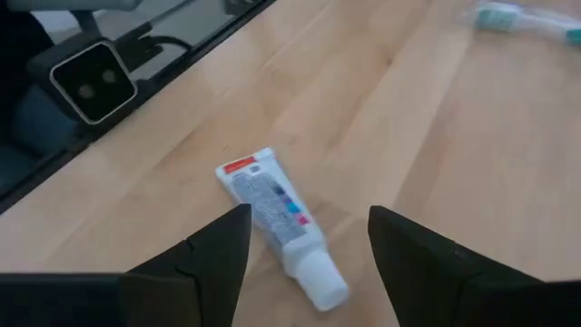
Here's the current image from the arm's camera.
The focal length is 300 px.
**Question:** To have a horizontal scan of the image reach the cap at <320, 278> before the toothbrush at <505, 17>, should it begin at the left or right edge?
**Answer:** Left.

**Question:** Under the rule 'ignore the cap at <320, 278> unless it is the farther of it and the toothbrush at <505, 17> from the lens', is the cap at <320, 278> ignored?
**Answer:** Yes.

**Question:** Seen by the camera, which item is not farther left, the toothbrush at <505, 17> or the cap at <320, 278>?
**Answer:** The toothbrush.

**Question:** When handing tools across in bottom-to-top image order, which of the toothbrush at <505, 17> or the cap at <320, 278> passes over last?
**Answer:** The toothbrush.

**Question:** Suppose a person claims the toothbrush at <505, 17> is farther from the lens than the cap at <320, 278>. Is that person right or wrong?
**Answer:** Right.

